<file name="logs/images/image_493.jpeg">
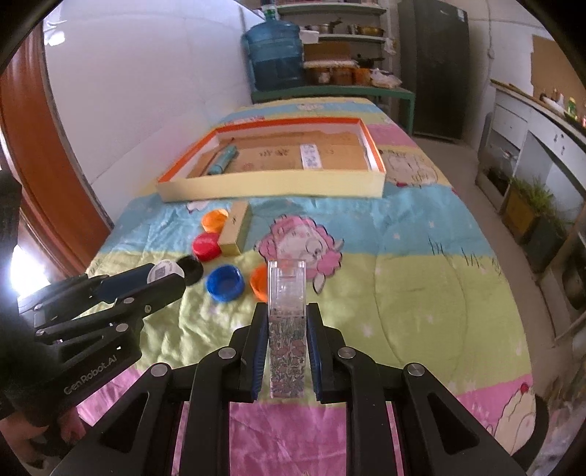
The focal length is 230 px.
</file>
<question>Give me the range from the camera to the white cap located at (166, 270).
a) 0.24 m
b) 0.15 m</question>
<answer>b</answer>
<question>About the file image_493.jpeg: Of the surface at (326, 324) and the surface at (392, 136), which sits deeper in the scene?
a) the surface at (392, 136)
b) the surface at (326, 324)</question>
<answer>a</answer>
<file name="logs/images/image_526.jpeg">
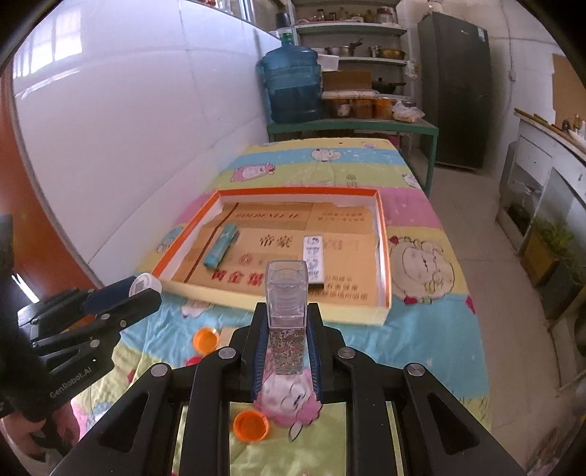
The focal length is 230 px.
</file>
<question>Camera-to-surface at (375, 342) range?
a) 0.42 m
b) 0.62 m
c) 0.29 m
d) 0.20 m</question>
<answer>d</answer>
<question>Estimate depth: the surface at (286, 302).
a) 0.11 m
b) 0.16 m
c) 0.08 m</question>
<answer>a</answer>
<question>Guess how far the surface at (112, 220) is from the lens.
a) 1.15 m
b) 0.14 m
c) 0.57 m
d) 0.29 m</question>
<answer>d</answer>
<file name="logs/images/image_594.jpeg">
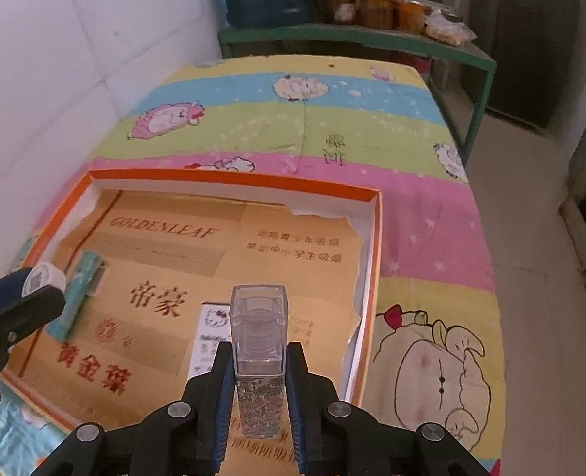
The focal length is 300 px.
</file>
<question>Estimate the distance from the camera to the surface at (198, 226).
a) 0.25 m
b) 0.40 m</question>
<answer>a</answer>
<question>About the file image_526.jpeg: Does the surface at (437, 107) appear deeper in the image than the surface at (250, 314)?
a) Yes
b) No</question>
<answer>a</answer>
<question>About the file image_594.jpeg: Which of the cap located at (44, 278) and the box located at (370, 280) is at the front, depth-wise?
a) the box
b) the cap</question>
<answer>b</answer>
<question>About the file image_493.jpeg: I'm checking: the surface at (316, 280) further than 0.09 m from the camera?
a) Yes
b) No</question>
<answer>a</answer>
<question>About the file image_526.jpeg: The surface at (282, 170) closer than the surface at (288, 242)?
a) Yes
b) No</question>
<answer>b</answer>
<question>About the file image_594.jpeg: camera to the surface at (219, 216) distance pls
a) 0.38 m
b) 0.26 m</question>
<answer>b</answer>
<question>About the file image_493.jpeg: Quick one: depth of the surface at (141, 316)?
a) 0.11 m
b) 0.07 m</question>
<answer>a</answer>
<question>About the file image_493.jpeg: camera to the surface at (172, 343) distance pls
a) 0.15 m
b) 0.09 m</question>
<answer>a</answer>
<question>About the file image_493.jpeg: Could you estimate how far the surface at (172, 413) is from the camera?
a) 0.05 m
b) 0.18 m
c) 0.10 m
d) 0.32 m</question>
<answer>a</answer>
